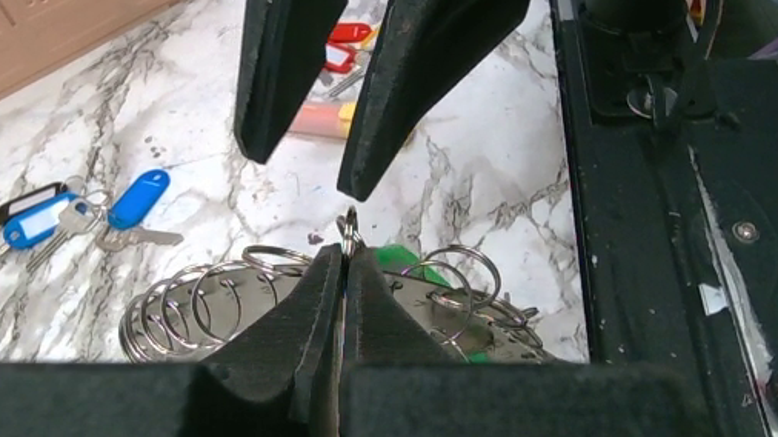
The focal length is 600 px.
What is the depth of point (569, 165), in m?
0.35
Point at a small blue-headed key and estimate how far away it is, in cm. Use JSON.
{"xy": [136, 202], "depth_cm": 36.6}
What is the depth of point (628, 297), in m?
0.29
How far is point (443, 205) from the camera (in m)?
0.34
